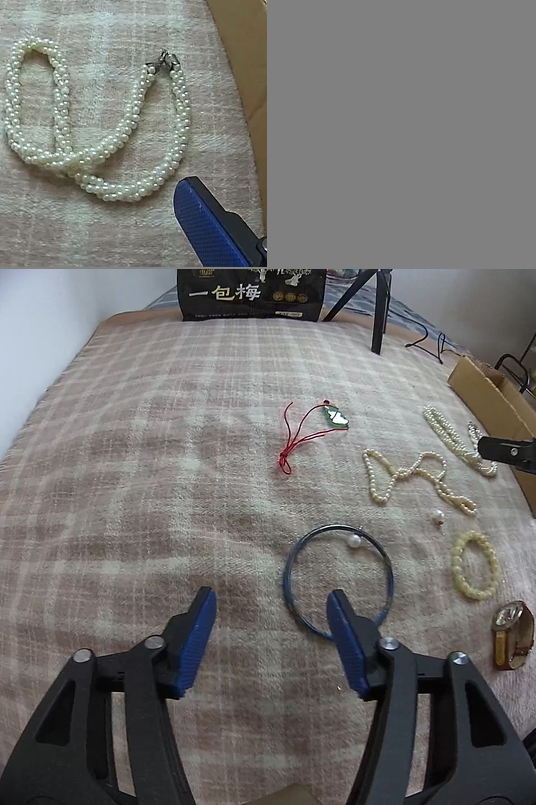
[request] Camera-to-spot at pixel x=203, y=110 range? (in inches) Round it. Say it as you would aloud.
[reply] seven inches
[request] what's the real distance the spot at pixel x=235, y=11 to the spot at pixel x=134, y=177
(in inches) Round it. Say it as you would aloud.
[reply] four inches
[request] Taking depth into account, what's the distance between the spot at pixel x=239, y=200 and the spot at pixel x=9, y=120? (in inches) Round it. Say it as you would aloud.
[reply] five inches
